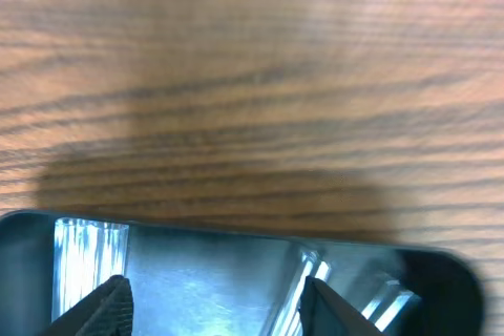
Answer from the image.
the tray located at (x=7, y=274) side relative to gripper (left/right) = Left
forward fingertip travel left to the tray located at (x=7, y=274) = 1 inch
